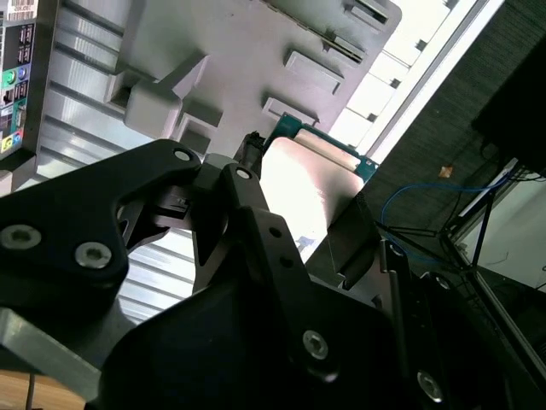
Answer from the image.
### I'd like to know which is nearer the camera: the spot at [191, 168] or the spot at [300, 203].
the spot at [191, 168]

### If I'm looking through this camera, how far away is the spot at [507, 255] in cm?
136.8 cm

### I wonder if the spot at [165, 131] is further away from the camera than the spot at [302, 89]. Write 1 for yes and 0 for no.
0

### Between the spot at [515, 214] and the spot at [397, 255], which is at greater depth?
the spot at [515, 214]

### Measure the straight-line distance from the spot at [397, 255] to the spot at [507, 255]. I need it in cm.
156.5 cm

